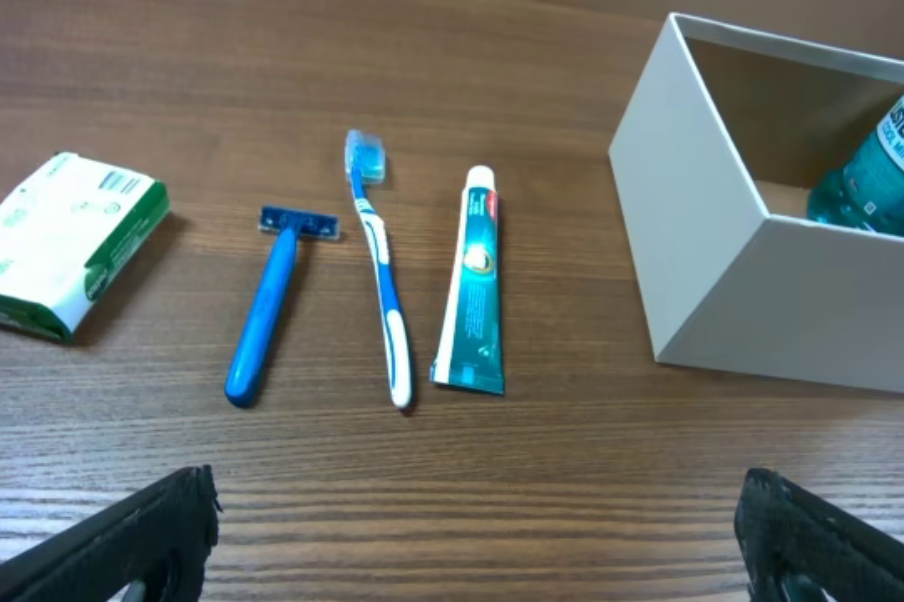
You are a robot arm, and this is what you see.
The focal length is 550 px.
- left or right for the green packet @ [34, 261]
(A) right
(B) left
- B
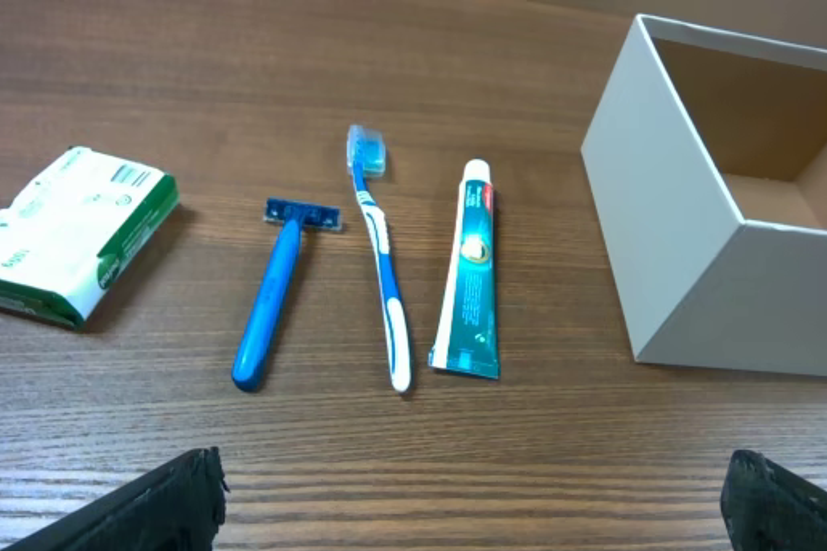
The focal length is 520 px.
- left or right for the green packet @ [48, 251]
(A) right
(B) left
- B
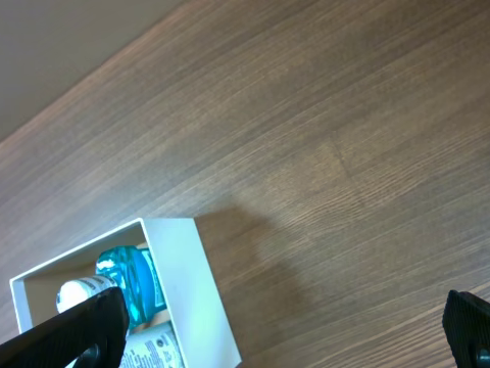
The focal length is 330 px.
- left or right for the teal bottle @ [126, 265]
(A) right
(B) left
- B
